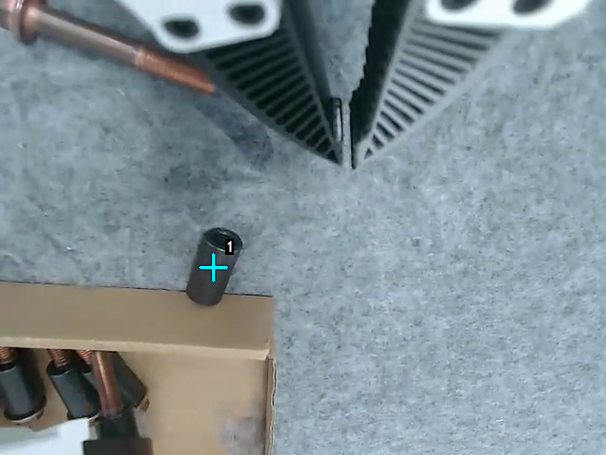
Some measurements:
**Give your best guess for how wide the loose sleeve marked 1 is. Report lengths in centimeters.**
1.8

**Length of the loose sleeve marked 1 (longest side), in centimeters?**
3.8

